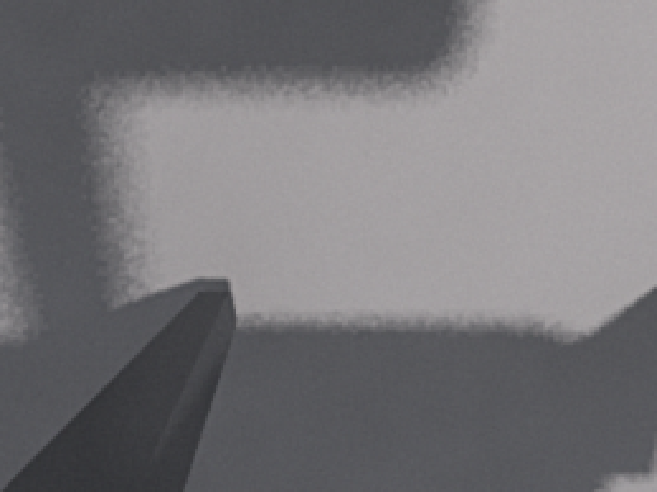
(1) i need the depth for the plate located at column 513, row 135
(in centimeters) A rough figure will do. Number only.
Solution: 10
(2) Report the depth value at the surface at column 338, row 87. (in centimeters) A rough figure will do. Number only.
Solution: 10
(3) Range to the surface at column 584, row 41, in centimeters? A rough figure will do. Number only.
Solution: 9
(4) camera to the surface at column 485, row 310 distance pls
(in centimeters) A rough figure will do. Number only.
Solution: 12
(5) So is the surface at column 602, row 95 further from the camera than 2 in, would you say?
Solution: yes
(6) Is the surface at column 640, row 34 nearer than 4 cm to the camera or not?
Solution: no
